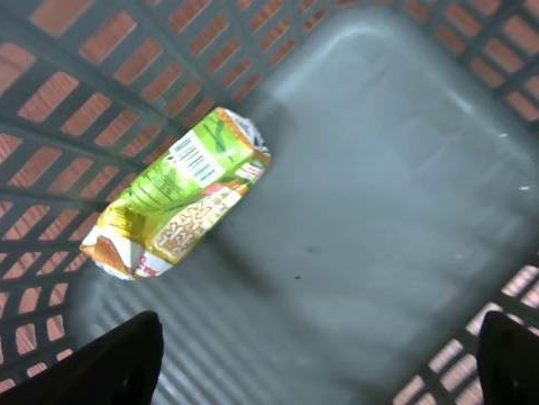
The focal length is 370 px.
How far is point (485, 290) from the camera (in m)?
0.27
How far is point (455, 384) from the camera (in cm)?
22.2
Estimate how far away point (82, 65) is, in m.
0.16
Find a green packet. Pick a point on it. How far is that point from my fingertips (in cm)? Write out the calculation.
Where the fingertips would meet: at (309, 332), depth ≈ 9.5 cm
Green packet: at (173, 203), depth ≈ 24.3 cm
Forward = object depth - fingertip depth = 24.3 - 9.5 = 14.8 cm
Right of the fingertips ≈ -9.2 cm
Down from the fingertips ≈ -3.4 cm
Straight-line distance = √(forward² + right² + down²) = √(14.8² + (-9.2)² + (-3.4)²) = 17.8 cm
